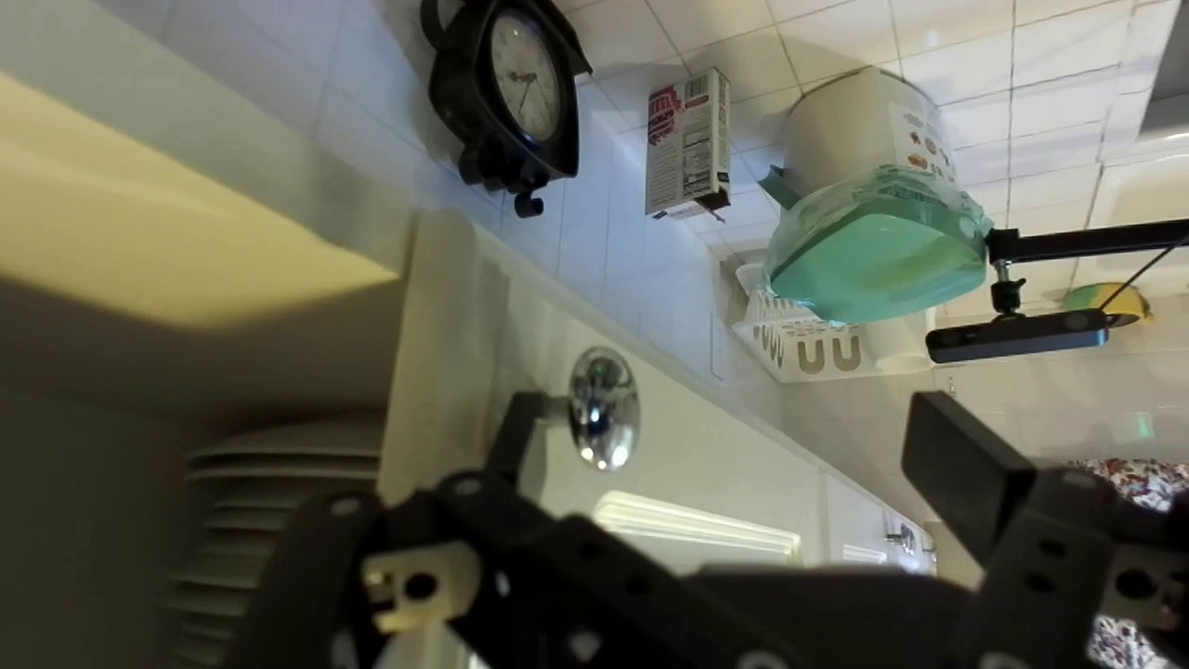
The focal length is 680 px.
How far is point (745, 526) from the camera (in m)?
0.304
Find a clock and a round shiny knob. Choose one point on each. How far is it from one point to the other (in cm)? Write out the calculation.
Clock: at (509, 61), depth ≈ 64.9 cm
Round shiny knob: at (605, 398), depth ≈ 16.2 cm
Offset in the image plane ≈ 28.8 cm
Depth offset = 64.9 − 16.2 = 48.7 cm
Distance = √(offset in the image plane² + depth offset²) = √(28.8² + 48.7²) = 56.6 cm
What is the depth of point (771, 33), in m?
0.735
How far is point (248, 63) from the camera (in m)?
0.454
